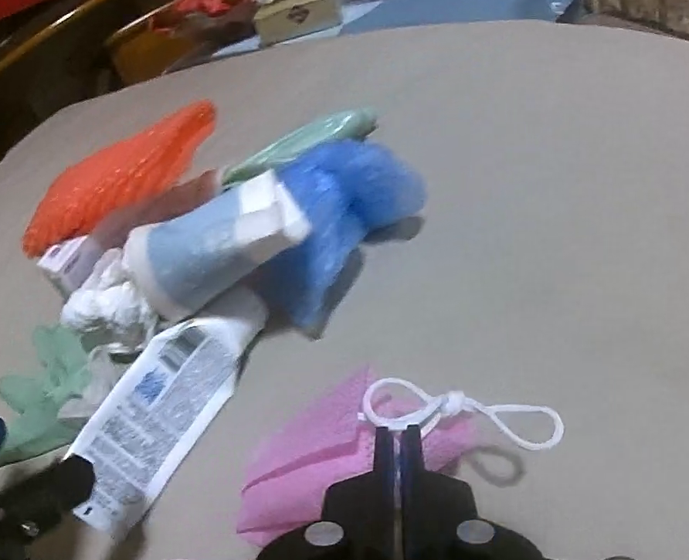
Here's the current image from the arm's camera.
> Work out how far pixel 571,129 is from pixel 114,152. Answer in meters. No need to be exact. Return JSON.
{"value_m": 0.31}
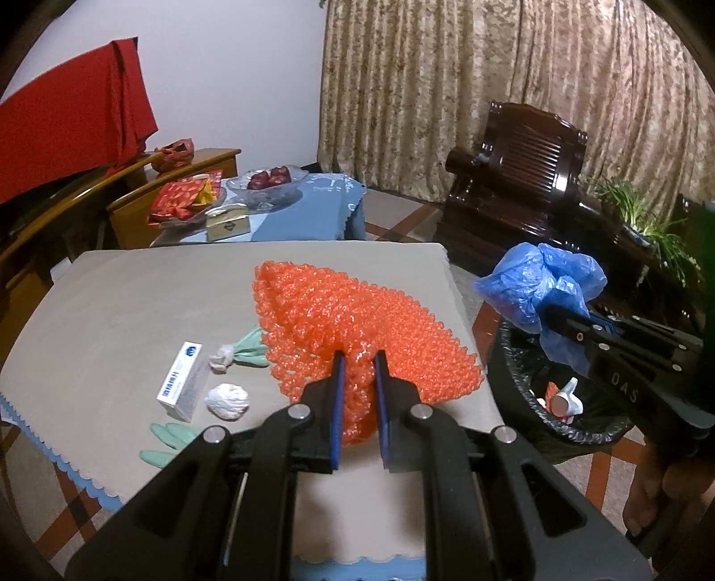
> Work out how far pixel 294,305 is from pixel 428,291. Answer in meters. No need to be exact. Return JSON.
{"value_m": 0.42}
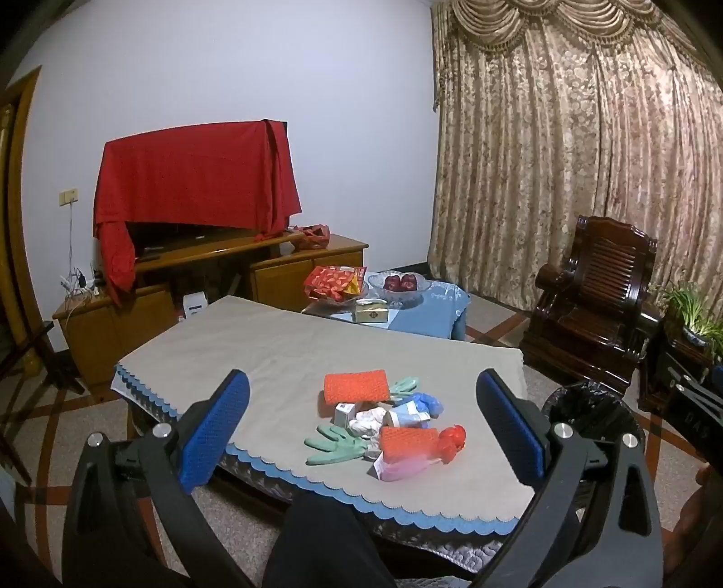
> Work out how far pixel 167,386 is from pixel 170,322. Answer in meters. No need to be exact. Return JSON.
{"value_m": 0.83}
